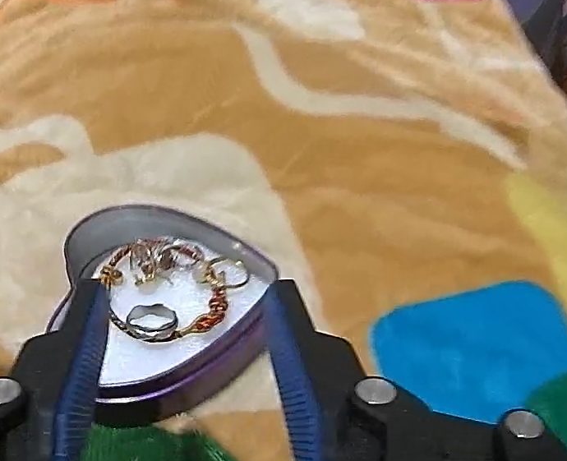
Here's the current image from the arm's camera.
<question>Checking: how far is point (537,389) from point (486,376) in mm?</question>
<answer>28 millimeters.</answer>
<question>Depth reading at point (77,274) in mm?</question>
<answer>215 millimeters.</answer>
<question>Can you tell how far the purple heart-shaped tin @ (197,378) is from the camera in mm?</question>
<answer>192 millimeters.</answer>
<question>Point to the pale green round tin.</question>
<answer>Can't see any pale green round tin.</answer>
